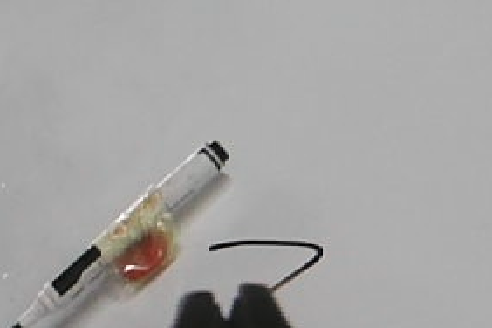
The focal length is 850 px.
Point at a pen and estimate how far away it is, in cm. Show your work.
Position in the image: (136, 245)
Endpoints: (106, 231), (149, 277)
Span in pixels = √((149 − 106)² + (277 − 231)²) = 63 px
Actual span ≈ 3.2 cm
Distance = focal length × actual span / span in pixels = 850 × 3.2 / 63 = 43.2 cm
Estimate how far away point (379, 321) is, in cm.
35.1
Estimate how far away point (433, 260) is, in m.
0.356
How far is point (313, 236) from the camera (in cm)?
39.7
